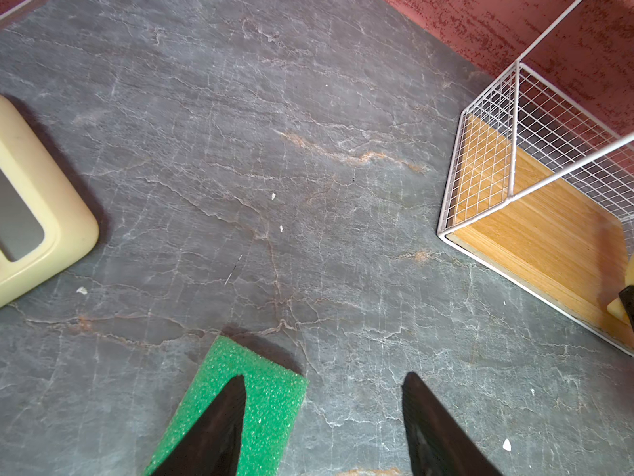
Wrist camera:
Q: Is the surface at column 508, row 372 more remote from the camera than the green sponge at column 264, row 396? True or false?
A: true
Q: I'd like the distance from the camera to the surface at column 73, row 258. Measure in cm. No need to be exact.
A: 17
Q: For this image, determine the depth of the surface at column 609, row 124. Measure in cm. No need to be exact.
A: 44
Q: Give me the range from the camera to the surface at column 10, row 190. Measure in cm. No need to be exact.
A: 16
